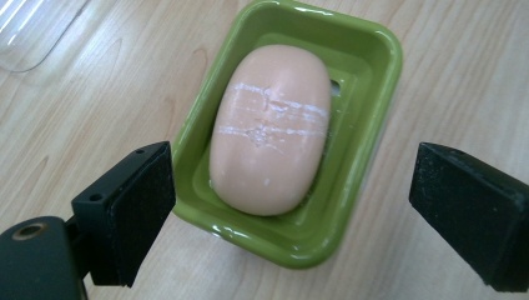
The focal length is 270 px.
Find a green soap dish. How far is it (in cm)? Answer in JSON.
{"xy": [367, 75], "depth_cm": 15.5}
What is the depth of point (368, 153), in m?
0.128
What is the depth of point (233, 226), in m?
0.131
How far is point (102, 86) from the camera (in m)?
0.196
